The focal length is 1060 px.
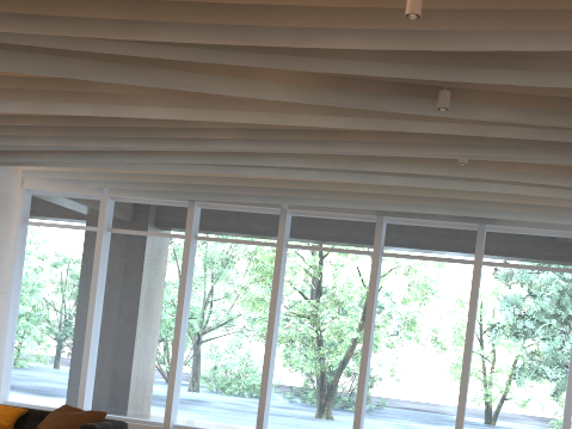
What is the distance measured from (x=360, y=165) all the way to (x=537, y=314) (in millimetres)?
4432

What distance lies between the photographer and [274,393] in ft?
49.2

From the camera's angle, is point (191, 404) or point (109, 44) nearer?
point (109, 44)

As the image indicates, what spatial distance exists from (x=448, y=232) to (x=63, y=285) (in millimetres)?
5787

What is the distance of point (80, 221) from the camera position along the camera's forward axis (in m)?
16.0

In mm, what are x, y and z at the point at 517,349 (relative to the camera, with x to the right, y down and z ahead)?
(3129, 1824, 14322)

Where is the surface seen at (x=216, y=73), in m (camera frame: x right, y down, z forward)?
(-0.53, -1.06, 8.26)

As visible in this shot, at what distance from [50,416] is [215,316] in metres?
4.61

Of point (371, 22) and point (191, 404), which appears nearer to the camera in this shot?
point (371, 22)

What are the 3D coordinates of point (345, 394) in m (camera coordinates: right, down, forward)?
(0.84, 2.53, 14.75)

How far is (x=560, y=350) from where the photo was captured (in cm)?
1419

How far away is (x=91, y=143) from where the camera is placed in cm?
1164

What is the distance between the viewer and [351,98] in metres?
8.34

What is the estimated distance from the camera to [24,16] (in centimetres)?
734

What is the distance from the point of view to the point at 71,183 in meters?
15.9

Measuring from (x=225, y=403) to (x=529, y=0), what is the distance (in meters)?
9.91

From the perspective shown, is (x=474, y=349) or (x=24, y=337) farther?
(x=24, y=337)

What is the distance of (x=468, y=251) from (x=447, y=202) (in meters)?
1.21

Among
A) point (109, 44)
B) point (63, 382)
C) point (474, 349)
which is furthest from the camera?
point (63, 382)

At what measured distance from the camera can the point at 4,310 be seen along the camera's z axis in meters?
14.5

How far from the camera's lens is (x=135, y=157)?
488 inches

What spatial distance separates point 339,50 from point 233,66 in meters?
1.12

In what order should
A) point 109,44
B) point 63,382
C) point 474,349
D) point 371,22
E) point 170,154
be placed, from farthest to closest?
point 63,382 → point 474,349 → point 170,154 → point 109,44 → point 371,22
